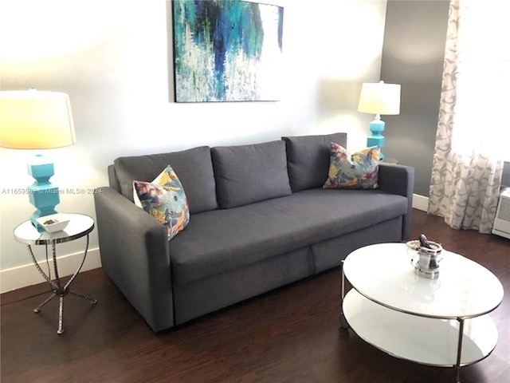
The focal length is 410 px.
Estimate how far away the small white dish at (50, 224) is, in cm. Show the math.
Edge pixels: (39, 225), (69, 218)
Physical span ~ 16.7 cm
Apparent span = sqrt((69 - 39)**2 + (225 - 218)**2) = 31 px
Depth = focal length * physical span / apparent span = 410 * 16.7 / 31 = 220.9 cm
